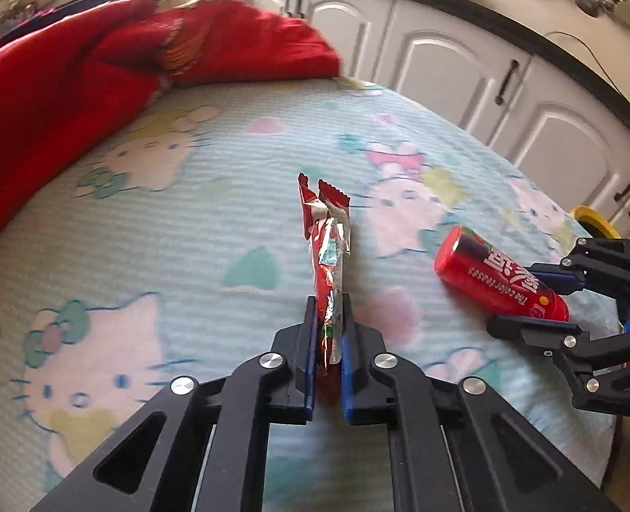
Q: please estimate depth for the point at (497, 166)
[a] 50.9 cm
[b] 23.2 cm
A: b
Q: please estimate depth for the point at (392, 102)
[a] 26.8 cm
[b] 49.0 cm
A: a
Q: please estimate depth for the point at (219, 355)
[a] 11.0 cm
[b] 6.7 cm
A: a
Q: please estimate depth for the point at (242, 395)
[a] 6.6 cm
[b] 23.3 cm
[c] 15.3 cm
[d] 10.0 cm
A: a
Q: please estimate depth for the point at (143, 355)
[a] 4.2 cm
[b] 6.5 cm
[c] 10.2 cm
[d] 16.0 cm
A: c
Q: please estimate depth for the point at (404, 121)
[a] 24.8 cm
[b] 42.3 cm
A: a
